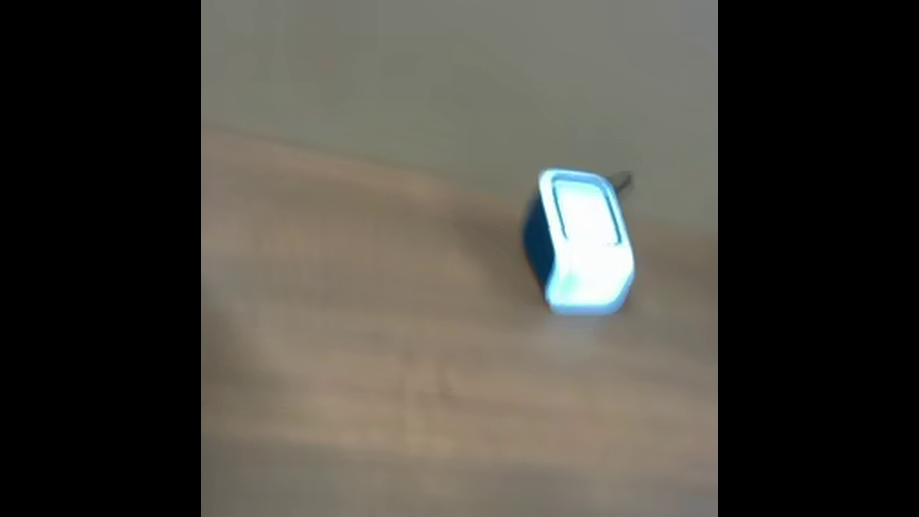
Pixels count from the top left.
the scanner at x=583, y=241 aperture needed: 11.0 centimeters
